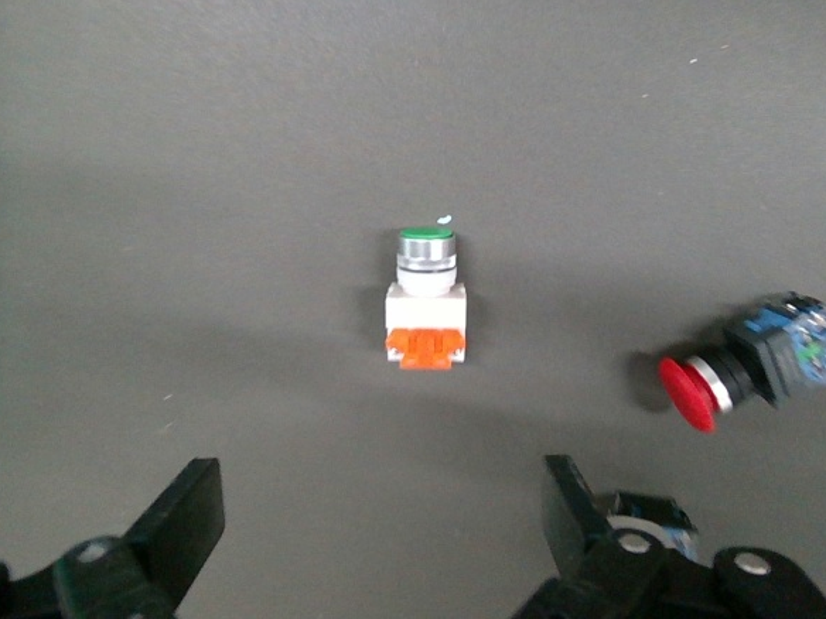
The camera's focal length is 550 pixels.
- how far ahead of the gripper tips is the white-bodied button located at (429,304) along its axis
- 93 mm
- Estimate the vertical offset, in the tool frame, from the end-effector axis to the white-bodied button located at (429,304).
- 46 mm up
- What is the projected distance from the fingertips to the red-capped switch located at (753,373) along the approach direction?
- 94 mm
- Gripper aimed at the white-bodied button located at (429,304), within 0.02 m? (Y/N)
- N
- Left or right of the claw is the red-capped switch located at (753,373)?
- right
